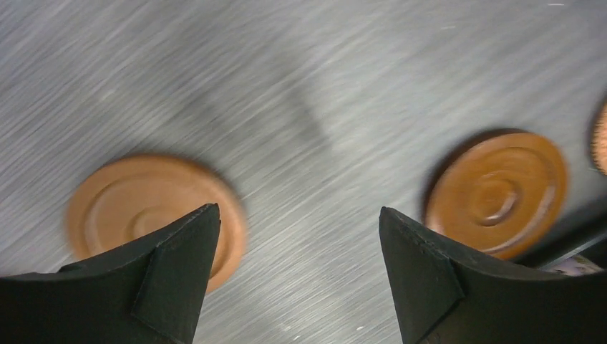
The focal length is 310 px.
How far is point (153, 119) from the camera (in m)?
0.180
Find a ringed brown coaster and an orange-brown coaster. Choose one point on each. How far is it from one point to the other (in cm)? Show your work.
Ringed brown coaster: at (496, 198), depth ~ 22.9 cm
Orange-brown coaster: at (599, 130), depth ~ 21.8 cm
Difference in the image plane ~ 8.3 cm
Depth difference = 22.9 - 21.8 = 1.1 cm
Total distance = sqrt(difference in the image plane**2 + depth difference**2) = sqrt(8.3**2 + 1.1**2) = 8.4 cm
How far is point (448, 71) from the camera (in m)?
0.193
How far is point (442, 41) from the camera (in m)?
0.186
